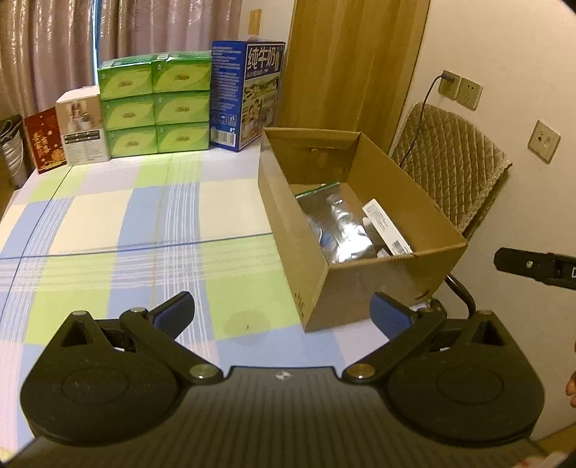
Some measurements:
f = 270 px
nearer the camera? the cardboard box near (x=360, y=281) or point (x=390, y=307)

Going with point (x=390, y=307).

Check whether the distance from the camera to point (x=240, y=185) exceeds 0.7 meters.

no

Could you estimate how far point (x=350, y=184) is from the camera? Round it.

The depth is 0.56 meters.

Not the pixel distance, the real one: how far is point (x=350, y=184) from the cardboard box near (x=360, y=281)? Round it.

About 0.34 meters.

Could you estimate how far point (x=167, y=402) is from the camera? Round it.

0.05 meters from the camera.

Can you tell me whether point (x=377, y=361) or point (x=185, y=218) is closer to the camera?

It's point (x=377, y=361).

If I'm looking through this camera, how far away is point (x=242, y=114)? Round it.

Around 0.58 meters.

Estimate, in the real 3D scene, the distance from point (x=390, y=307) to point (x=240, y=185). Round it.

It comes to 0.50 meters.

